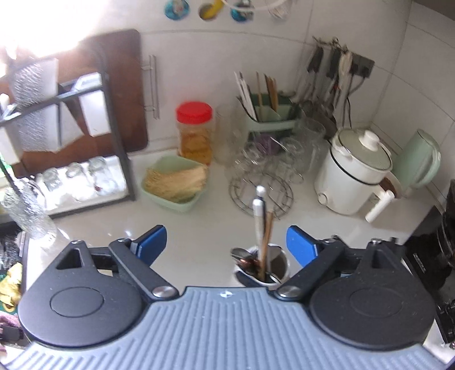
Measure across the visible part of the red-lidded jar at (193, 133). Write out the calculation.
True span ≈ 8.2 cm
Endpoints: (179, 133), (211, 133)
Span in pixels = 211 − 179 = 32 px
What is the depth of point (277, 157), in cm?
53.1
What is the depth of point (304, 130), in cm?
53.9
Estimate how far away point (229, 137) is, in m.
0.552
